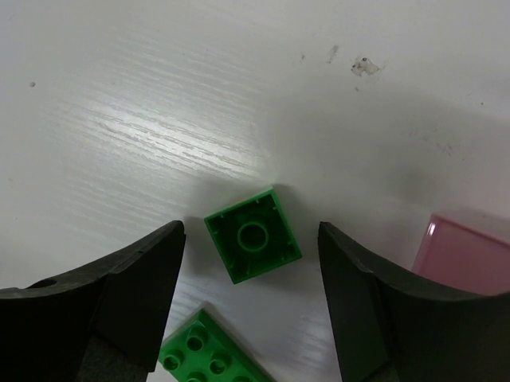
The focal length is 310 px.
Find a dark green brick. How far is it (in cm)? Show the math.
Position in the image: (252, 235)
Edge pixels: (238, 204), (267, 271)
Apparent span = sqrt((267 - 238)**2 + (271 - 204)**2) = 73 px
Actual span ~ 3.1 cm
Distance from the camera = focal length * actual span / apparent span = 310 * 3.1 / 73 = 13.2 cm
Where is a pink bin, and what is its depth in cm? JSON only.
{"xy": [460, 258], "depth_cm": 14.7}
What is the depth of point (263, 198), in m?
0.13
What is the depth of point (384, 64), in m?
0.14
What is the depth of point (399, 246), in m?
0.15
